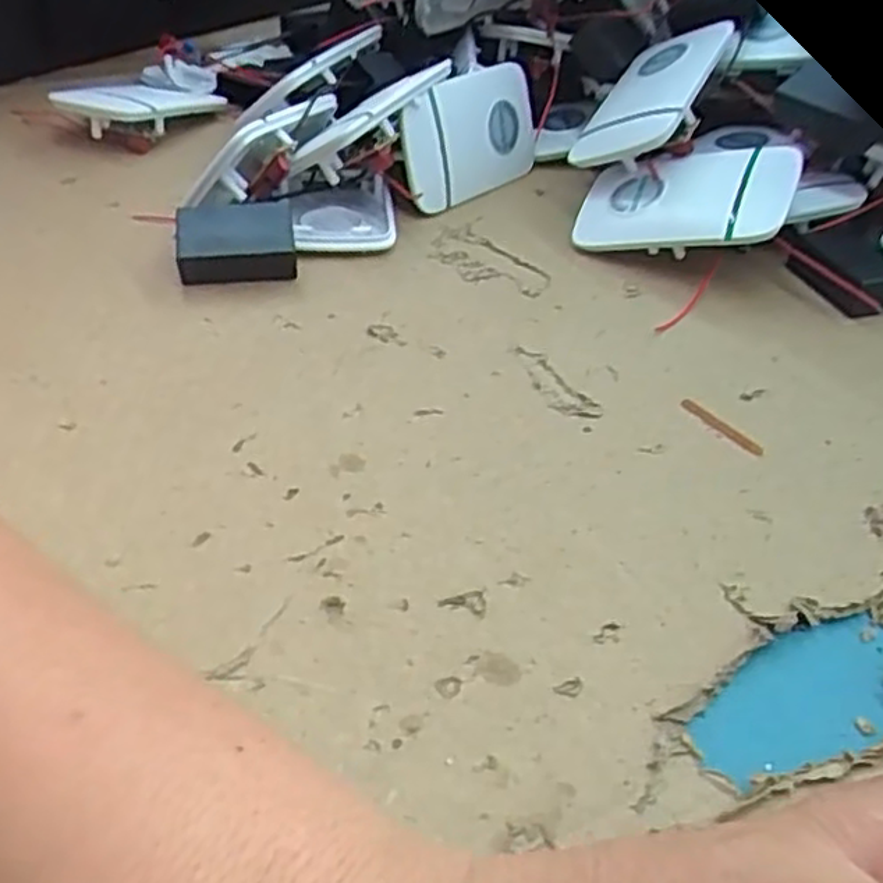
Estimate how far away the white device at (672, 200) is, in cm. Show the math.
Opposite edges: (575, 221), (798, 184)
True size: about 10.2 cm
Apparent size = sqrt((798 - 575)^2 + (221 - 184)^2) = 226 px
Focal length: about 920 px
Depth = focal length * true size / apparent size = 920 * 10.2 / 226 = 41.5 cm
